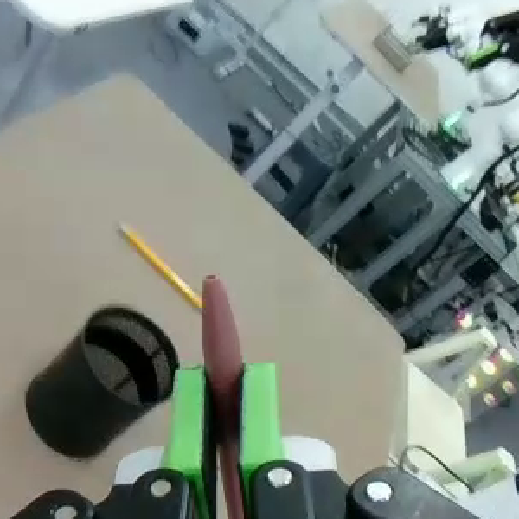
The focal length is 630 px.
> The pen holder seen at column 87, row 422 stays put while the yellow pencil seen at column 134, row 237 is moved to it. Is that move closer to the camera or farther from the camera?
closer
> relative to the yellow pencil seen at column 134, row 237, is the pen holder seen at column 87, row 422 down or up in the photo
down
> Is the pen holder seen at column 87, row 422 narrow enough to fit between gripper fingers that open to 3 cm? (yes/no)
No
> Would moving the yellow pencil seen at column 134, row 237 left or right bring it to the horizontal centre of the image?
right
